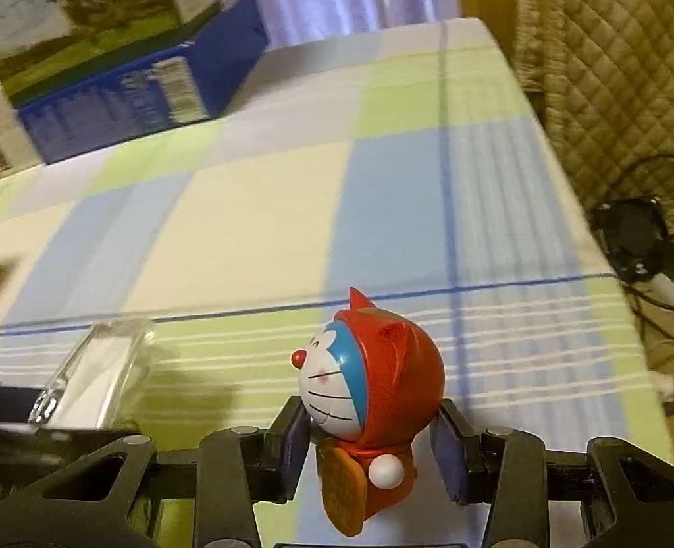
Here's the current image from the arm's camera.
how far away is pixel (526, 202) from the camera in this shot
(A) 12 inches (B) 7 inches
=> A
how far away is pixel (478, 348) from the camera in this shot
(A) 17 inches (B) 9 inches (C) 5 inches (D) 3 inches
=> B
Estimate how far pixel (293, 417) lies from pixel (526, 202) in the physical scene.
(A) 4 inches (B) 20 inches (C) 9 inches
=> C
Does pixel (636, 147) appear deeper in the image than pixel (293, 417)?
(A) Yes (B) No
=> A
If I'm looking through this camera, how far away is pixel (597, 118)?
(A) 46 inches (B) 21 inches (C) 98 inches
=> B
Could you estimate how far pixel (16, 269) is from the camera?
(A) 11 inches (B) 7 inches (C) 5 inches (D) 16 inches
=> D
Work out how far pixel (527, 128) is from the camera's viewpoint.
(A) 8 inches (B) 3 inches (C) 14 inches (D) 5 inches
=> C
